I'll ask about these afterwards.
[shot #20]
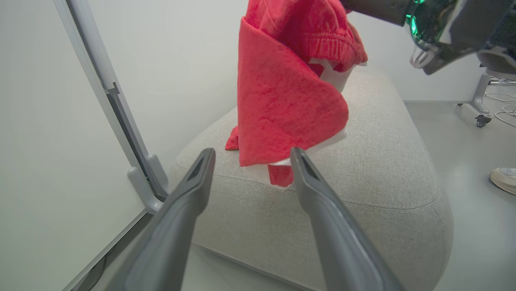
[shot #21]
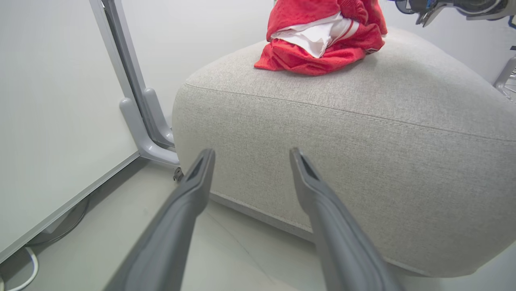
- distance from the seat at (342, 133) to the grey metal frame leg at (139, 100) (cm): 57.6
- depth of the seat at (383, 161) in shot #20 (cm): 32.7
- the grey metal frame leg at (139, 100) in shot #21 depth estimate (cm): 57.7
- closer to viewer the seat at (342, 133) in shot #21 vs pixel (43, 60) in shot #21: seat at (342, 133) in shot #21
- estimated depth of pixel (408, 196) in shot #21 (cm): 23.0
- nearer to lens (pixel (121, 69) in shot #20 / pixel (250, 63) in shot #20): pixel (250, 63) in shot #20
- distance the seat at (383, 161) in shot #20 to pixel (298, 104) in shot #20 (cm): 26.1
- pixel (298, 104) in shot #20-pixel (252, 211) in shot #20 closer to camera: pixel (298, 104) in shot #20
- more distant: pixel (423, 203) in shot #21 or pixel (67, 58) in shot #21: pixel (67, 58) in shot #21
